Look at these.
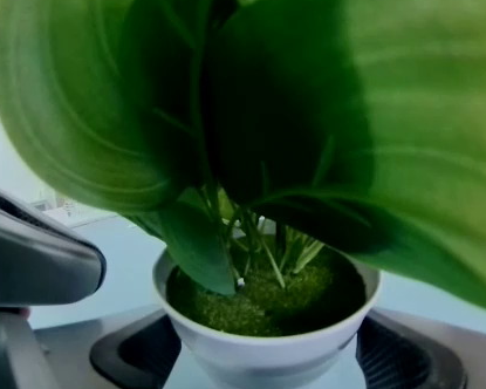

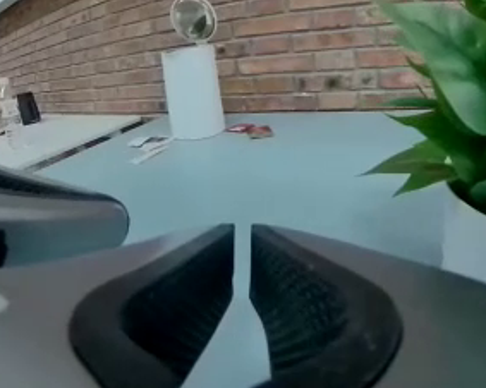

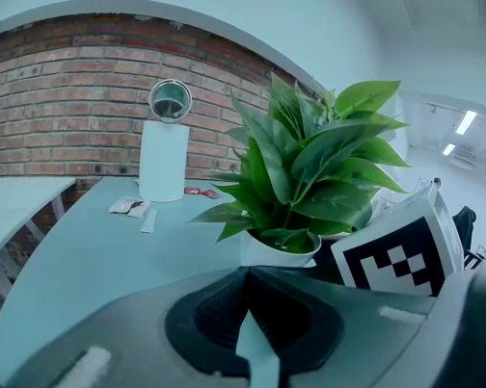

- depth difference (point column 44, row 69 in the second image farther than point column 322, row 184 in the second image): 68.3 cm
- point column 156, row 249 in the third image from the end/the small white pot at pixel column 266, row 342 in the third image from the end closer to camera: the small white pot at pixel column 266, row 342 in the third image from the end
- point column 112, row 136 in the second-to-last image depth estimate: 83.2 cm
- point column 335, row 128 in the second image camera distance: 55.0 cm
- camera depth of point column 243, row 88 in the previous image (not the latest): 73.5 cm
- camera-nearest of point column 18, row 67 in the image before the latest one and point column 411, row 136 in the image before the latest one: point column 411, row 136 in the image before the latest one
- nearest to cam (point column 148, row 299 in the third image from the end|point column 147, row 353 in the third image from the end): point column 147, row 353 in the third image from the end
